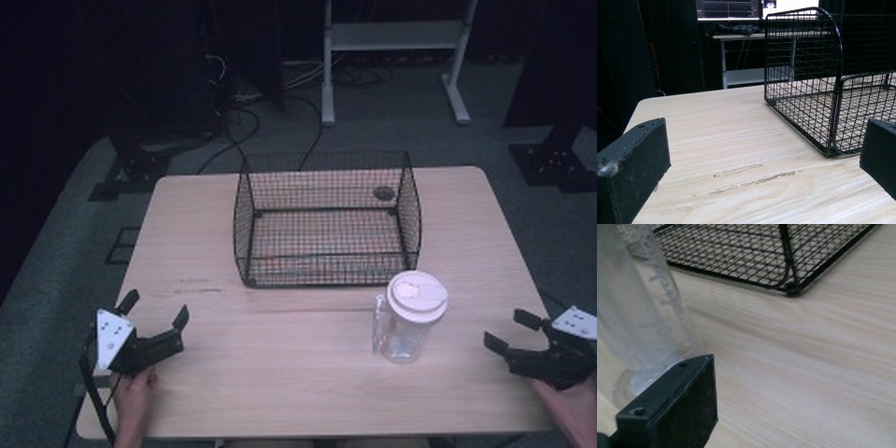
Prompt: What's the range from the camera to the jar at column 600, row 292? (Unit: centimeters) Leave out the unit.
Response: 16.9

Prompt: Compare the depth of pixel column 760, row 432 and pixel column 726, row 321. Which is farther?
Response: pixel column 726, row 321

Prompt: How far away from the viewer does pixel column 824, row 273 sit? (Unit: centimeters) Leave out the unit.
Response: 28.8

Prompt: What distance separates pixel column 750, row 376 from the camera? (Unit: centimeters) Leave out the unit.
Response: 20.6

